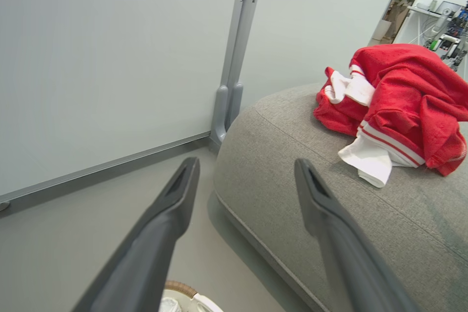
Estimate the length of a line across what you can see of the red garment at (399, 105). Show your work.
True size ≈ 14.5 cm
Opposite edges: (381, 146), (426, 49)
Size in the image = sqrt((426 - 381)^2 + (146 - 49)^2) = 107 px
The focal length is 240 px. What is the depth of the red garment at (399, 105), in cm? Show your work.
Depth = focal length * true size / size in the image = 240 * 14.5 / 107 = 32.5 cm
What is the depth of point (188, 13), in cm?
50.9
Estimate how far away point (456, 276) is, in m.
0.260
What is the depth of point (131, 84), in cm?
51.1
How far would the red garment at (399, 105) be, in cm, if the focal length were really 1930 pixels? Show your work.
Depth = focal length * true size / size in the image = 1930 * 14.5 / 107 = 261.5 cm
